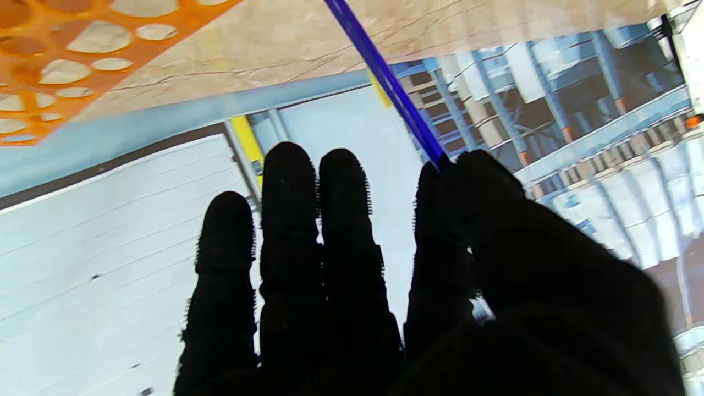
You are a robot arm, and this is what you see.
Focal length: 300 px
> Where along the depth axis is the spot at pixel <249, 165>, counting from the camera? In inches, please.
Relative to the camera, the spot at pixel <249, 165> sits at a depth of 14.8in.
> Determine the distance from the spot at pixel <294, 77> to the spot at pixel <526, 39>. In inches, please.
The vector from the spot at pixel <294, 77> to the spot at pixel <526, 39> has a length of 18.0in.
> Tell me the distance from the viewpoint to the spot at pixel <183, 307>. In inches, please.
In camera coordinates, the spot at pixel <183, 307> has a depth of 13.1in.
> How far from the camera would you say the spot at pixel <294, 77> is? In inches, please.
The depth of the spot at pixel <294, 77> is 15.2in.
